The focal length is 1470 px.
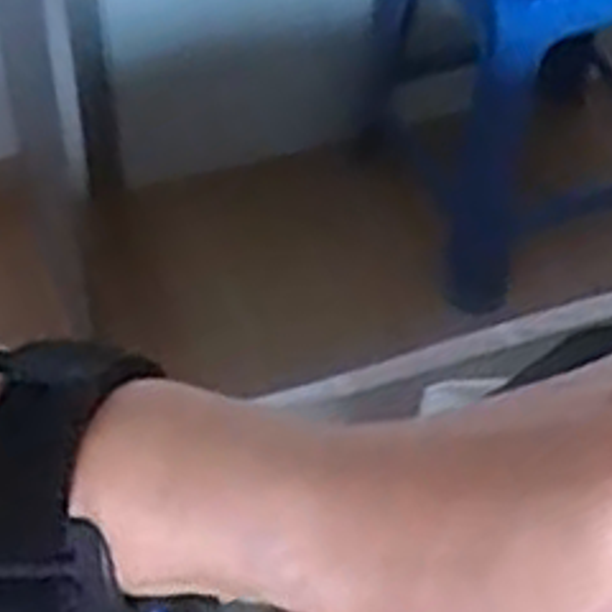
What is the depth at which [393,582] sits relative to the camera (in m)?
0.275

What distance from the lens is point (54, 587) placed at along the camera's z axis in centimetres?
29.9

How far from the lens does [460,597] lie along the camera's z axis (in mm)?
268

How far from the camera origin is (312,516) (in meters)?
0.282

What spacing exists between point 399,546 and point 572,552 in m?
0.033

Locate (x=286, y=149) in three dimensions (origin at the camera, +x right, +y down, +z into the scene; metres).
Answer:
(-0.026, -0.218, 2.052)

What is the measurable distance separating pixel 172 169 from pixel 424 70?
0.379 meters

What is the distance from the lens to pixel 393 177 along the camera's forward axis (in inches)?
81.14

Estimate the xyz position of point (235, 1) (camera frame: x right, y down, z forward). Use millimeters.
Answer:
(-68, -297, 1434)

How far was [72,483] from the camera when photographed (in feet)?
0.953

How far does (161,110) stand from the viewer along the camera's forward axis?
6.568 feet

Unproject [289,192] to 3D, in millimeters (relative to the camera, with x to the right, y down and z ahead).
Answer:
(-23, -160, 2086)

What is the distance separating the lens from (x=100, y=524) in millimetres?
292

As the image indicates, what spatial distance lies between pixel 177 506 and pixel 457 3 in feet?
5.481

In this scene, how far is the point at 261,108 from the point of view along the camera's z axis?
200.8cm
